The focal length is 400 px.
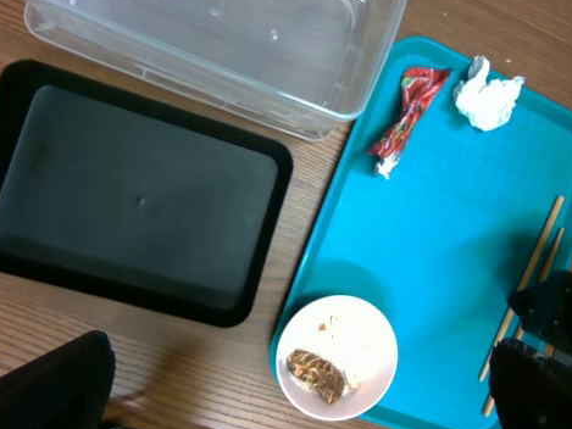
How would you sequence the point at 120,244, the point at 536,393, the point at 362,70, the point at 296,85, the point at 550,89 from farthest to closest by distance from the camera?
the point at 550,89
the point at 296,85
the point at 120,244
the point at 362,70
the point at 536,393

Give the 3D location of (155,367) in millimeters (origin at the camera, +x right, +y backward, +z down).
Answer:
(-130, -400, 153)

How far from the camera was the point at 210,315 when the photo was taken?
40.6cm

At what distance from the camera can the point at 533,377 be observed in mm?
77

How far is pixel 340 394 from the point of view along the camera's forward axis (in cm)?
39.9

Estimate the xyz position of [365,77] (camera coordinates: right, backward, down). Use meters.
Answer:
(0.071, -0.348, -0.122)

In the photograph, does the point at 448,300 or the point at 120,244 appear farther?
the point at 448,300

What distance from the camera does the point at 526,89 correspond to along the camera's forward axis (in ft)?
1.460

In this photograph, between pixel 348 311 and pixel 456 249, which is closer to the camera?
pixel 348 311

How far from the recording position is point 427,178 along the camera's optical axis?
17.40 inches

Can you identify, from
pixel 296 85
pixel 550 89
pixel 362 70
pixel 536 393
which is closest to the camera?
pixel 536 393

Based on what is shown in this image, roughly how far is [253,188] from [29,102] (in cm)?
22.6

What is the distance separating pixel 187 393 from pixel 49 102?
316 millimetres

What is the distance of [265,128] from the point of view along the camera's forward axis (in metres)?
0.419

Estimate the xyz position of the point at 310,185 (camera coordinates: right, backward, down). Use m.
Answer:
(0.027, -0.424, -0.031)

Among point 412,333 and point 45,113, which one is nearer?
point 45,113

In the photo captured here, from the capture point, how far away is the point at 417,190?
0.440 metres

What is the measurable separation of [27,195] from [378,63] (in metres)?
0.346

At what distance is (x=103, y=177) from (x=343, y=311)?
0.903 feet

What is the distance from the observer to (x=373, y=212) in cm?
43.3

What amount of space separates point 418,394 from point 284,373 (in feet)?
0.532

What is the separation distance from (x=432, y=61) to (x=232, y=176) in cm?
26.1

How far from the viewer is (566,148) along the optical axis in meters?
0.466
